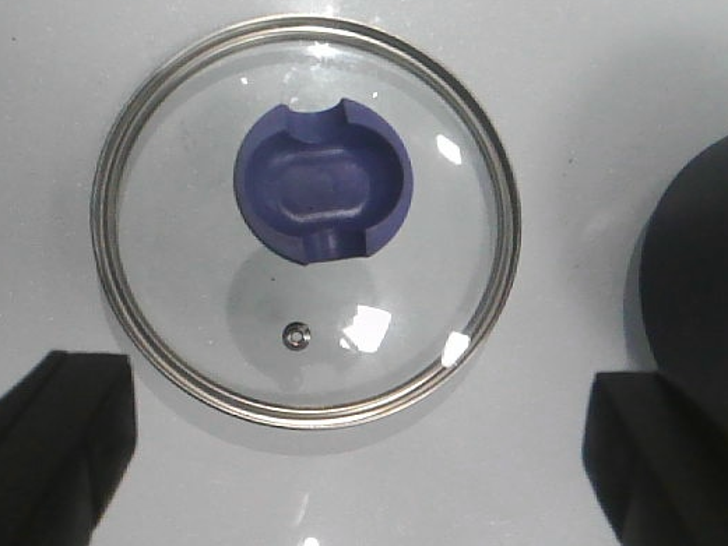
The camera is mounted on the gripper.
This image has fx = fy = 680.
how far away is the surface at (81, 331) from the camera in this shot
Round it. 27 centimeters
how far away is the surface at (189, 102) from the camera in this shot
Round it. 29 centimeters
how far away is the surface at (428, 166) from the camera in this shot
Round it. 30 centimeters
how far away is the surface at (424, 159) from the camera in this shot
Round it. 30 centimeters
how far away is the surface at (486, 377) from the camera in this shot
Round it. 29 centimeters
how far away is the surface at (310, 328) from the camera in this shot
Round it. 28 centimeters
